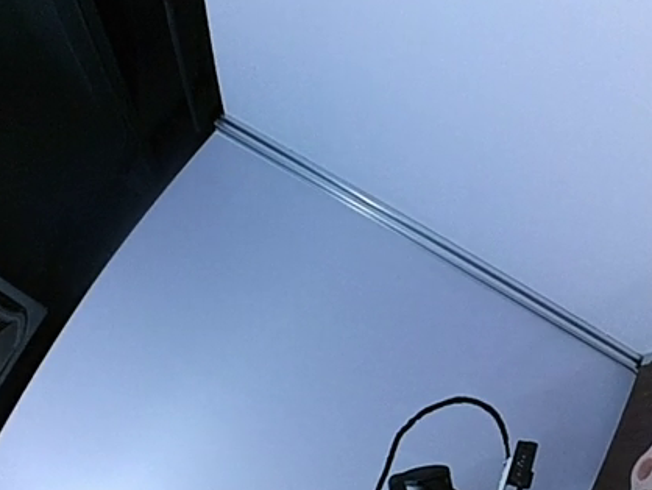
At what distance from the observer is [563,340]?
35.66 inches

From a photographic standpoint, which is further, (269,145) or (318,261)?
(269,145)

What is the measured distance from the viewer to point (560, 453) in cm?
81.8

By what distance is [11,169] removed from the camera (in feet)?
5.863

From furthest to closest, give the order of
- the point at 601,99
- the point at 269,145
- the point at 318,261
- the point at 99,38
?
the point at 99,38
the point at 269,145
the point at 318,261
the point at 601,99

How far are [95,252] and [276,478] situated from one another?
181.1cm

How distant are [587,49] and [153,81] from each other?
2200mm

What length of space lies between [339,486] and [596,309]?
534 millimetres

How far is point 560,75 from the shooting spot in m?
0.512

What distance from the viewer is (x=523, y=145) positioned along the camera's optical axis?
639mm

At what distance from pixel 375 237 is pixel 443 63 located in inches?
16.52

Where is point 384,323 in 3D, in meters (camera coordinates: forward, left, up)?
(0.907, -0.100, -0.136)

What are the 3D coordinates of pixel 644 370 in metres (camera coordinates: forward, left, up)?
(0.797, -0.558, -0.225)

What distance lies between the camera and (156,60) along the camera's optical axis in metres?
2.274

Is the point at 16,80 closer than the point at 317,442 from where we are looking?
No

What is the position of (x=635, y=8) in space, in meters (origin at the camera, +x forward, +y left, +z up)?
(0.388, -0.273, 0.218)

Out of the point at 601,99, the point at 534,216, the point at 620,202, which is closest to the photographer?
the point at 601,99

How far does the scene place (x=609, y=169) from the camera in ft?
1.869

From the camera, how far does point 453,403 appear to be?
0.854 meters

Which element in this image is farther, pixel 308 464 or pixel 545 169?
pixel 308 464

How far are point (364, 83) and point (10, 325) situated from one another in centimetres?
192.6

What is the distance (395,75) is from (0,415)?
2217 millimetres

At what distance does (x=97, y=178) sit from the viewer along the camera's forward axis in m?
2.189
